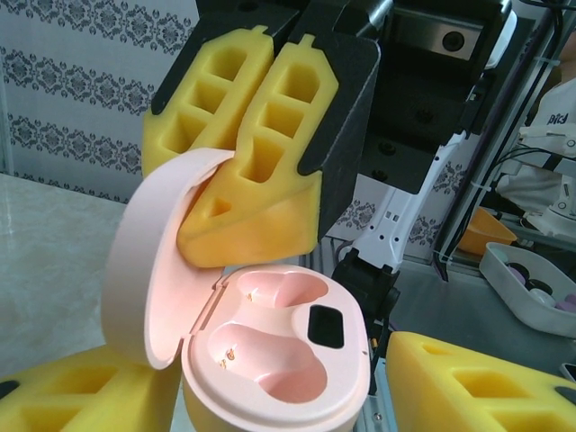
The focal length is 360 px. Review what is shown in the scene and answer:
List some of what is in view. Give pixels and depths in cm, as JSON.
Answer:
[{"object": "raised lid", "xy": [153, 261], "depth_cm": 5.4}, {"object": "pink charging case", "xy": [279, 361], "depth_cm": 7.5}]

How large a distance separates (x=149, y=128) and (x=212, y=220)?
3.5cm

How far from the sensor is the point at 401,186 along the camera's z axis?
0.463 ft

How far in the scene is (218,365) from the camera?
6.7 centimetres

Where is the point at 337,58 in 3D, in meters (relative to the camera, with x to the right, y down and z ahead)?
(0.014, -0.041, 0.090)

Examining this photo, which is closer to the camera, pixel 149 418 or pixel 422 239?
pixel 149 418

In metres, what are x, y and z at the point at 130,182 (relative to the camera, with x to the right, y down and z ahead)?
(-0.344, -0.084, 0.804)

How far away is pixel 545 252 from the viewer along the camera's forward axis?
1176 millimetres

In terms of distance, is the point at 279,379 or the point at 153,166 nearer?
the point at 279,379

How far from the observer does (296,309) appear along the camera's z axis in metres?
0.086

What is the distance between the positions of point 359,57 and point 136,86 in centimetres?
73.4

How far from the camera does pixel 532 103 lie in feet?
2.099

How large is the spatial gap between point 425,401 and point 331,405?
0.021 m

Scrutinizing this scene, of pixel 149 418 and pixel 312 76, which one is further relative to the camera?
pixel 312 76

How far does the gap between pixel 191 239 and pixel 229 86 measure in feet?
0.143

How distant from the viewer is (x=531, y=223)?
1.219m

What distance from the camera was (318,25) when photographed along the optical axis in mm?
95

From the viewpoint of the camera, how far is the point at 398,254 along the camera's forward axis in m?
0.450
